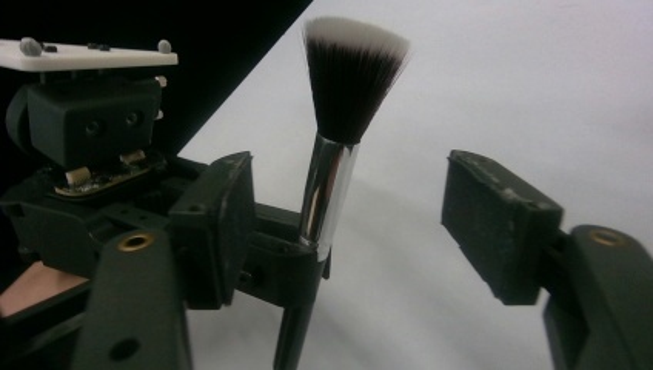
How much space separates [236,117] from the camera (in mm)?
448

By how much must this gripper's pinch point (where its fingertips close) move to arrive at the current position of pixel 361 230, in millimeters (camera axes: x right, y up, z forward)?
(15, -21, 110)

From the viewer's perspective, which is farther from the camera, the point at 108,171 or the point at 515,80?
the point at 515,80

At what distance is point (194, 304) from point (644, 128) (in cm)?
20.6

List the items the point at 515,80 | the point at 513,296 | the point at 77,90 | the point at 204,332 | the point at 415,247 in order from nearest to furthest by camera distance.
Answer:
the point at 513,296 → the point at 77,90 → the point at 415,247 → the point at 515,80 → the point at 204,332

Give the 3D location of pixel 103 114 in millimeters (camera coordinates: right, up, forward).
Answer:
(-94, 30, 141)

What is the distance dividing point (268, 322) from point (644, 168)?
22.1 cm

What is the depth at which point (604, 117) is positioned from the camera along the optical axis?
17.1 cm

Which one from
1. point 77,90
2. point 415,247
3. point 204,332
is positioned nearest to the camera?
point 77,90

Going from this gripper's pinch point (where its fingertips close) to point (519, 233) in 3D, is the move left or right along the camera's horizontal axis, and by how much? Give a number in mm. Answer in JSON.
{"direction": "right", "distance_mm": 37}

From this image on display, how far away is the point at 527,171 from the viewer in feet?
0.586

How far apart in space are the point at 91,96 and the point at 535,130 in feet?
0.731

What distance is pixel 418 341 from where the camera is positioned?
0.540 ft

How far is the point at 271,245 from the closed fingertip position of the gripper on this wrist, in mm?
29

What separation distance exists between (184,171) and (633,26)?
0.854 feet

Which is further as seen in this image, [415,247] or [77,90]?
[415,247]

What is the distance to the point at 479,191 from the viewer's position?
0.303ft

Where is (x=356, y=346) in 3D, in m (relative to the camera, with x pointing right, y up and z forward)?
(0.017, -0.087, 0.181)

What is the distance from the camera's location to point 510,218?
0.261 ft

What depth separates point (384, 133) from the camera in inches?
10.25

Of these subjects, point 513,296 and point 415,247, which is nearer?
point 513,296

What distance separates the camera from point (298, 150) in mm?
319

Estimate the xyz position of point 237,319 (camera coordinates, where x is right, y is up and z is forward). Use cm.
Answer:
(-6.4, -9.8, 24.4)

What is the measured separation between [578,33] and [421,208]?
14.9 cm

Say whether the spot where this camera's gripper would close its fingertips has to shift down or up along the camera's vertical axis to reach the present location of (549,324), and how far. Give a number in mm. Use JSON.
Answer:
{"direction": "down", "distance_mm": 25}

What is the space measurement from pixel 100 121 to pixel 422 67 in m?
0.235

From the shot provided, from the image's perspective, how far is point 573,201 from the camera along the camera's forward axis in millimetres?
158
